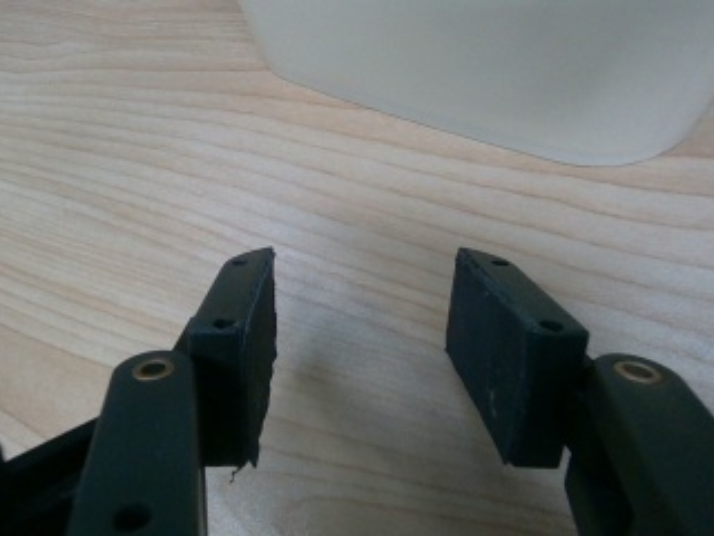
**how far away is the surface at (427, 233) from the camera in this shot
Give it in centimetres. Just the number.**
12.8

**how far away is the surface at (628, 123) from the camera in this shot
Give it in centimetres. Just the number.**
11.7

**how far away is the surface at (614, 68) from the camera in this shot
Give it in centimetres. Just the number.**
10.5

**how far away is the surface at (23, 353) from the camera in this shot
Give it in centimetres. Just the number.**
13.0

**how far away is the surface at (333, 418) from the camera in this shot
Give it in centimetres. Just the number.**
10.8

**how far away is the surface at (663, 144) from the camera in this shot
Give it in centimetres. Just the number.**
12.3

